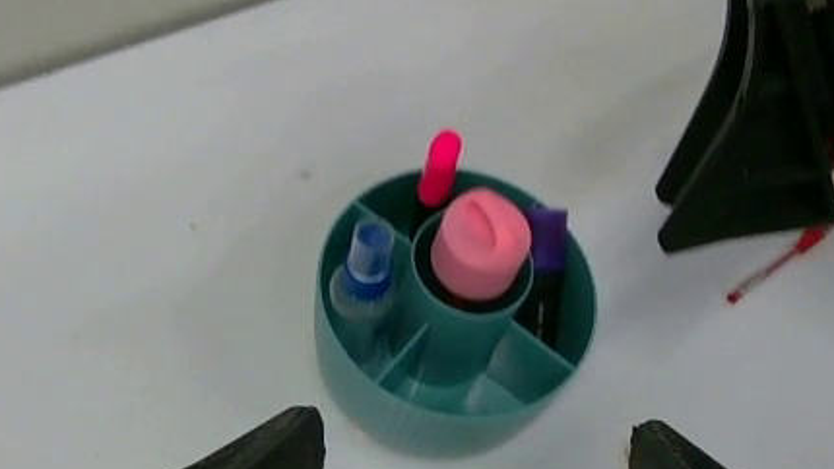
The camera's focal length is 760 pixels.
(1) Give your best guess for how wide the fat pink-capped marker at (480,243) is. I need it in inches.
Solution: 1.6 inches.
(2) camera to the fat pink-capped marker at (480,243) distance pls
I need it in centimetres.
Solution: 34.2 centimetres.
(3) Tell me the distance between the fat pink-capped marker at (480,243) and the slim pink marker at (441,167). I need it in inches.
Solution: 2.7 inches.
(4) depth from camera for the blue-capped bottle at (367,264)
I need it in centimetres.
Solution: 33.7 centimetres.
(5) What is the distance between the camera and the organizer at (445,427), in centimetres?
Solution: 38.8 centimetres.
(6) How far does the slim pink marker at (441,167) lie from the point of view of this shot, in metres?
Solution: 0.389 metres.
